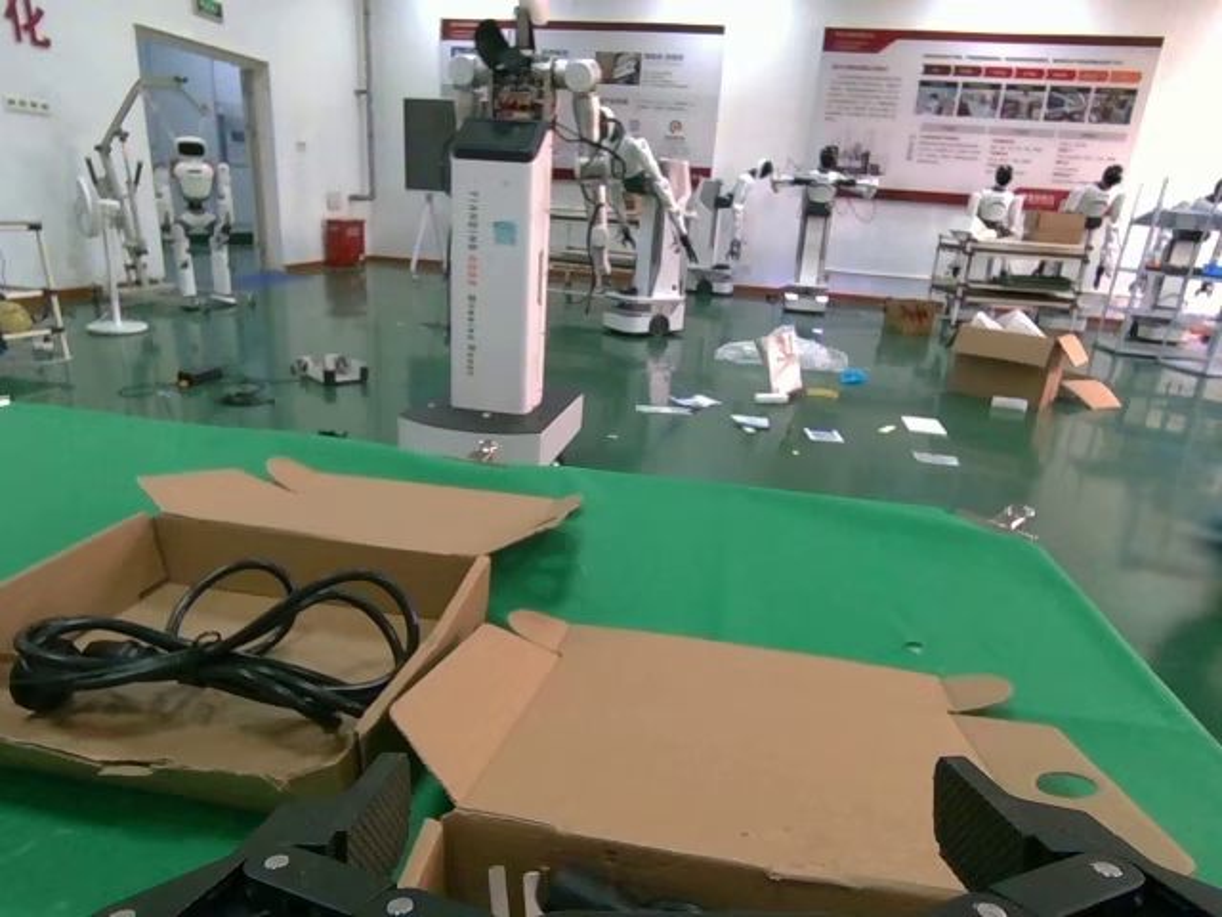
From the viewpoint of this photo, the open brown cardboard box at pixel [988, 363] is 172 inches away.
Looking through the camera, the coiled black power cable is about 15 inches away.
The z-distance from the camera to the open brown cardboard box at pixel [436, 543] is 21 inches.
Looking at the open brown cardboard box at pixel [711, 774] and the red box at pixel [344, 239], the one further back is the red box.
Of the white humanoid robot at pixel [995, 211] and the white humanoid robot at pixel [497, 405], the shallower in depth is the white humanoid robot at pixel [497, 405].
